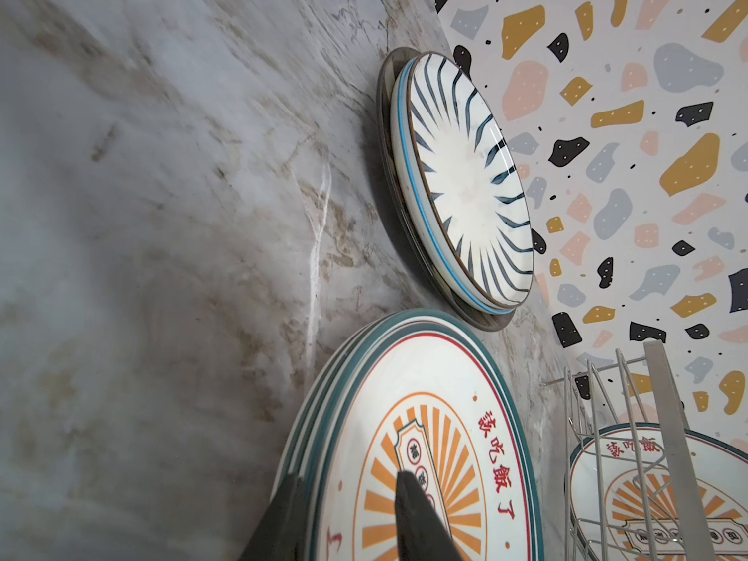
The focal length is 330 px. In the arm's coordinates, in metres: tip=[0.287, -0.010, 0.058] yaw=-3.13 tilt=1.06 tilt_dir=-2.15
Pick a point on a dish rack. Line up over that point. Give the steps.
Dish rack: at (688, 530)
Where the gripper would land: (249, 482)
Error right in the image: about 0.262 m
Error up in the image: about -0.040 m
Image right, in the arm's axes = (cos(yaw), sin(yaw)) = (cos(-3.13), sin(-3.13)) = (-1.000, -0.012)
Image up, in the arm's axes = (-sin(yaw), cos(yaw)) = (0.012, -1.000)
Move = error right * image right + error up * image up = 0.262 * (-1.000, -0.012) + (-0.040) * (0.012, -1.000) = (-0.262, 0.037) m
Target = tip + move = (0.287, -0.010) + (-0.262, 0.037) = (0.025, 0.027) m
Length of the move = sqrt((-0.262)^2 + 0.037^2) = 0.265 m
Lined up before the move (within 0.02 m)? 0.265 >= 0.02, so no
